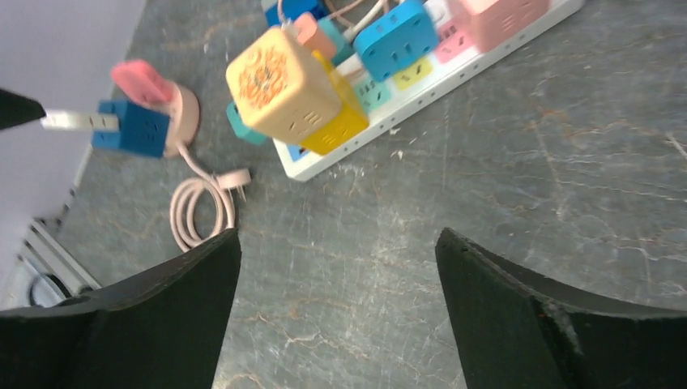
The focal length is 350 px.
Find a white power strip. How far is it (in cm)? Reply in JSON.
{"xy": [304, 165], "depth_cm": 35.4}
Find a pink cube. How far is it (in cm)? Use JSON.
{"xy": [497, 18], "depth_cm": 25.0}
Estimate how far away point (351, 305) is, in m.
0.342
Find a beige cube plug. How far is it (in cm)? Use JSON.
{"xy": [287, 100], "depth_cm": 22.9}
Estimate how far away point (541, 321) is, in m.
0.072
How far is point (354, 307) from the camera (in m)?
0.340
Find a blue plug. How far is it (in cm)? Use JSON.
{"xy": [139, 139], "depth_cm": 42.3}
